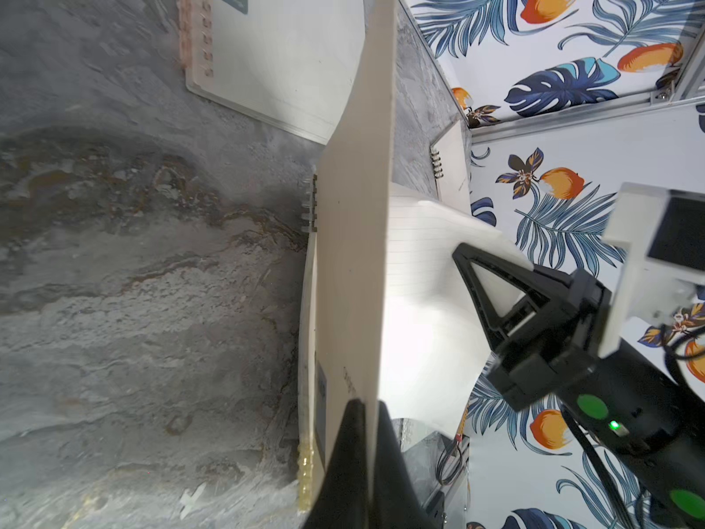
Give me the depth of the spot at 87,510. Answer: 15.7 cm
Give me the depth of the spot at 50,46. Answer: 13.7 cm
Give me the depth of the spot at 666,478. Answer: 17.6 cm
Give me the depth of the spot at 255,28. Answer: 21.8 cm
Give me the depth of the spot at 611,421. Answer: 18.9 cm
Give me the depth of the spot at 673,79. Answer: 51.9 cm
